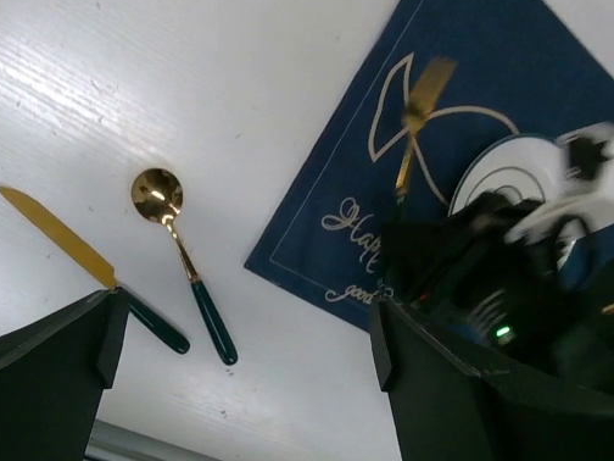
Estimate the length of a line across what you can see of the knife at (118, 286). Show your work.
Actual span: about 19.2 cm
Endpoints: (8, 186), (188, 349)
Span in the image = sqrt((188 - 8)^2 + (349 - 186)^2) = 243 px
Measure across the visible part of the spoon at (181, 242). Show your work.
Actual span: about 18.0 cm
Endpoints: (145, 170), (237, 355)
Span in the image = sqrt((237 - 145)^2 + (355 - 170)^2) = 207 px
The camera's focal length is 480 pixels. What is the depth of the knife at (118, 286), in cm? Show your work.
Distance from the camera = focal length * actual span / span in the image = 480 * 19.2 / 243 = 37.9 cm
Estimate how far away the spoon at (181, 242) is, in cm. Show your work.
Distance from the camera = focal length * actual span / span in the image = 480 * 18.0 / 207 = 41.7 cm
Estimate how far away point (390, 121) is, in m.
0.439
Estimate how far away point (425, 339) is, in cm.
10.6
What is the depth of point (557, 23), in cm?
47.3
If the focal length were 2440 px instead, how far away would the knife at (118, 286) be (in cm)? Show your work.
Distance from the camera = focal length * actual span / span in the image = 2440 * 19.2 / 243 = 192.8 cm
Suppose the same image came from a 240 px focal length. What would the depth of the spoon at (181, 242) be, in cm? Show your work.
Distance from the camera = focal length * actual span / span in the image = 240 * 18.0 / 207 = 20.9 cm
